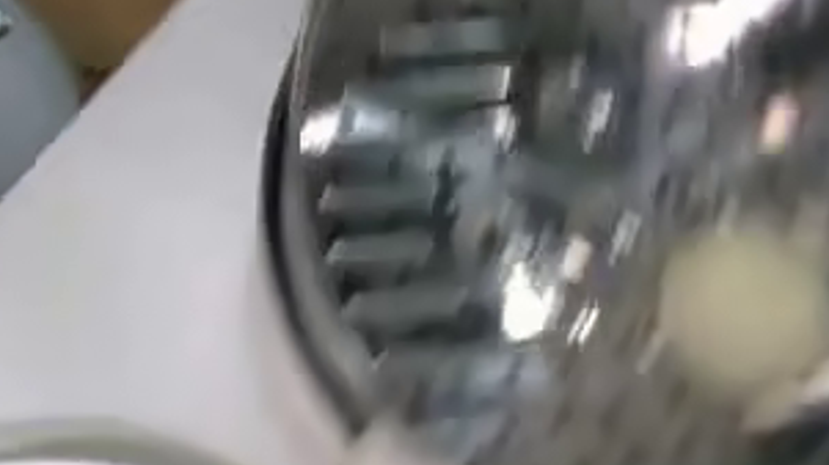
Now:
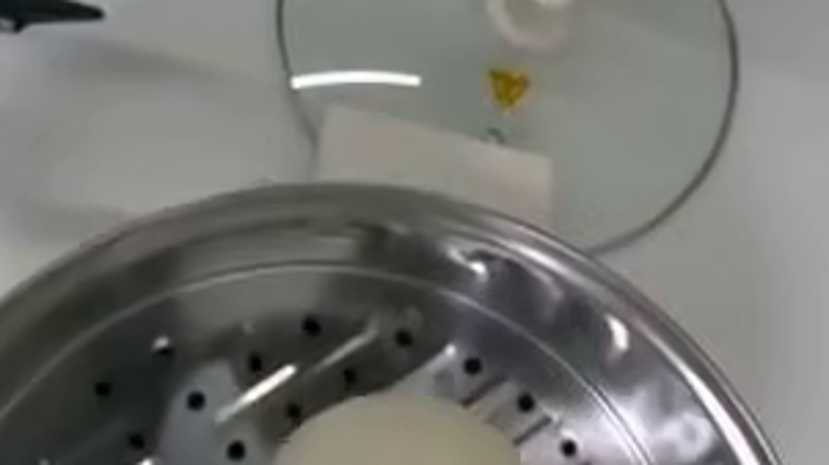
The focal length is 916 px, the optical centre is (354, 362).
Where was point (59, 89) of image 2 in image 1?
out of view
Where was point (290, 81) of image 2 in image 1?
out of view
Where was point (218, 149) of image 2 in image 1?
out of view
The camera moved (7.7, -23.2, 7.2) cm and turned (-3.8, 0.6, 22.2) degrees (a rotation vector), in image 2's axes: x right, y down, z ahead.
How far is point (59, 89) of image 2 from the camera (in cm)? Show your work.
Same point in image 1: out of view, so can't triangulate
Depth ~ 51.4 cm
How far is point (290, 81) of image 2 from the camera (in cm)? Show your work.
Same point in image 1: out of view, so can't triangulate
Depth ~ 53.2 cm
